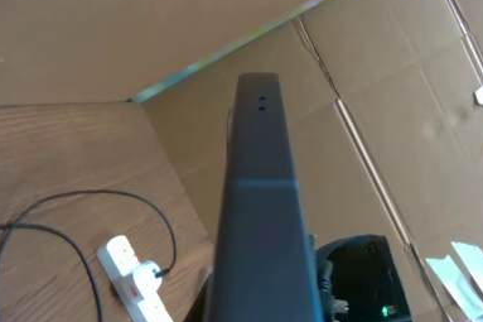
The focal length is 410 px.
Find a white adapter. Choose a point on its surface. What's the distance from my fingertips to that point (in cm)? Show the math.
Where the fingertips would meet: at (255, 293), depth ≈ 9.5 cm
White adapter: at (130, 274), depth ≈ 63.6 cm
Forward = object depth − fingertip depth = 63.6 − 9.5 = 54.1 cm
Right of the fingertips ≈ -20.0 cm
Down from the fingertips ≈ 16.2 cm
Straight-line distance = √(forward² + right² + down²) = √(54.1² + (-20.0)² + 16.2²) = 59.9 cm
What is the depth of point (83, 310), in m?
0.575
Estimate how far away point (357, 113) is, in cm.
93.7
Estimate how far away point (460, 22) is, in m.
0.874
